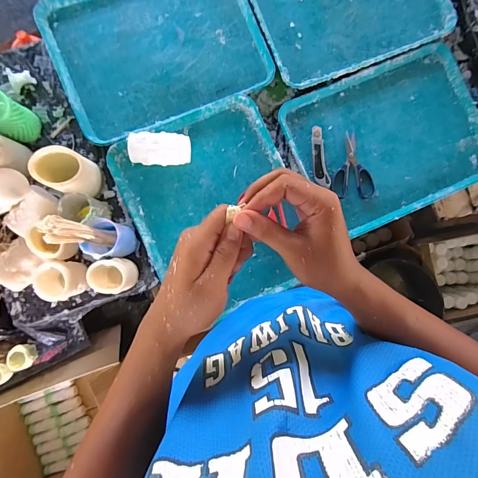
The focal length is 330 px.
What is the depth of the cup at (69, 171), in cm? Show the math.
Edge pixels: (30, 157), (102, 187)
True size ≈ 15.4 cm
Size in the image = sqrt((102 - 30)^2 + (187 - 157)^2) = 78 px
Depth = focal length * true size / size in the image = 330 * 15.4 / 78 = 65.2 cm
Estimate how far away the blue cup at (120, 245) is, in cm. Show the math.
Edge pixels: (79, 244), (139, 244)
True size ≈ 12.1 cm
Size in the image = 139 - 79 = 60 px
Depth = focal length * true size / size in the image = 330 * 12.1 / 60 = 66.5 cm
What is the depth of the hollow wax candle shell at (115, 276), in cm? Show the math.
Edge pixels: (85, 276), (138, 276)
True size ≈ 10.9 cm
Size in the image = 138 - 85 = 53 px
Depth = focal length * true size / size in the image = 330 * 10.9 / 53 = 67.9 cm
